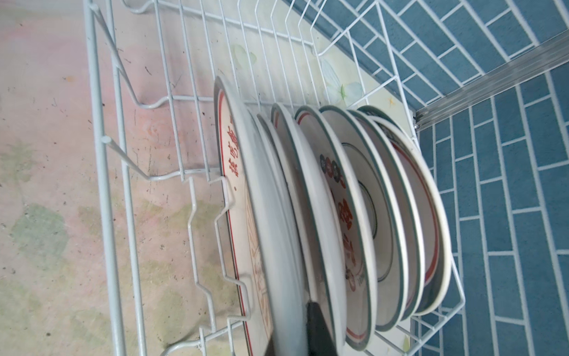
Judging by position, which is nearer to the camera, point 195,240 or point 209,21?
point 195,240

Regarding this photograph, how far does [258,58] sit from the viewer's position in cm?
35.3

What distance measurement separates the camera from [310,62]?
40.7cm

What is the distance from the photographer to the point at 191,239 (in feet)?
0.817

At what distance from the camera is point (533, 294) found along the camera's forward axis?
0.313 m

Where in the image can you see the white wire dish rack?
[103,152]

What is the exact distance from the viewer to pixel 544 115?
1.249ft

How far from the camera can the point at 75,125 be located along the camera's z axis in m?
0.229

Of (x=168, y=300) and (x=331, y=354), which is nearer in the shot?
(x=331, y=354)

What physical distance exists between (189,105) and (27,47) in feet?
0.450

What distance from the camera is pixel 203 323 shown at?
0.778 feet

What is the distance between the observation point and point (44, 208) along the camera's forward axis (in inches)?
8.07

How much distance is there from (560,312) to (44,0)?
68.4 cm

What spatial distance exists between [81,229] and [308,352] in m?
0.235

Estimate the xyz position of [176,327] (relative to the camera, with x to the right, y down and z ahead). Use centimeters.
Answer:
(-10.3, 13.4, 22.6)

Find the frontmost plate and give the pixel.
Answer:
(275,233)

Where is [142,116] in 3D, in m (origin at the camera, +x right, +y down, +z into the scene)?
(-0.151, -0.061, 0.259)

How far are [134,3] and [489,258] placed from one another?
0.618m

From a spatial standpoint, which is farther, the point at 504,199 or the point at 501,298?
the point at 504,199
